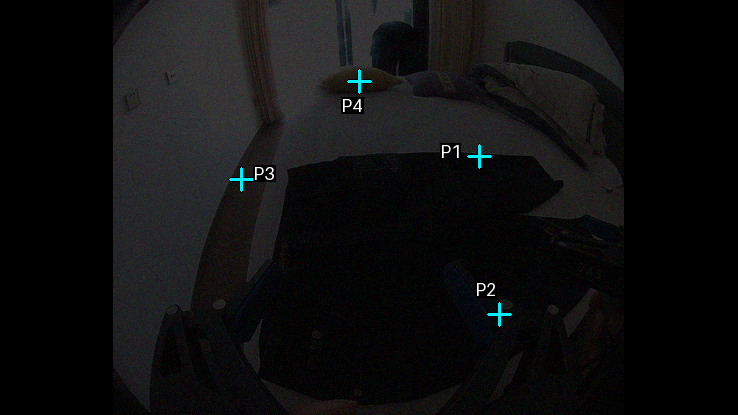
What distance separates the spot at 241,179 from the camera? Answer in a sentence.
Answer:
I'd estimate 1.508 metres.
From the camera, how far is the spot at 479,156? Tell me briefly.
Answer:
0.511 metres or so.
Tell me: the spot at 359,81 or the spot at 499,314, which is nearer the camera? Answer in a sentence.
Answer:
The spot at 499,314 is closer.
